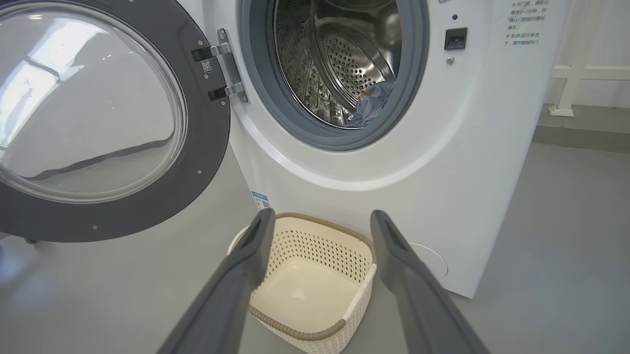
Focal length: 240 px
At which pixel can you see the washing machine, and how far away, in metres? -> (468, 148), 0.29 metres
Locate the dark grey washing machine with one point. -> I can't tell, because I don't see any dark grey washing machine.
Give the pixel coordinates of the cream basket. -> (309, 285)
